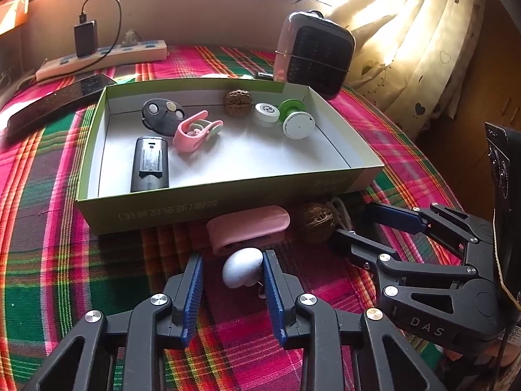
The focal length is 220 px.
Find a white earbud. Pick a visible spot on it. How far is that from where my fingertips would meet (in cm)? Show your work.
Where the fingertips would meet: pixel (231, 258), depth ~ 13.1 cm
White earbud: pixel (243, 267), depth ~ 11.1 cm
Forward = object depth - fingertip depth = 11.1 - 13.1 = -2.0 cm
Right of the fingertips ~ 0.6 cm
Down from the fingertips ~ -0.1 cm
Distance = sqrt(forward**2 + right**2 + down**2) = sqrt((-2.0)**2 + 0.6**2 + (-0.1)**2) = 2.1 cm
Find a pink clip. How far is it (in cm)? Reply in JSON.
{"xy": [192, 131], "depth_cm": 18.4}
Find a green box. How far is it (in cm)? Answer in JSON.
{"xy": [247, 167], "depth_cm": 18.5}
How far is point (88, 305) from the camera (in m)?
0.10
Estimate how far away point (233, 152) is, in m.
0.19
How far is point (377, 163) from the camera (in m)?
0.18
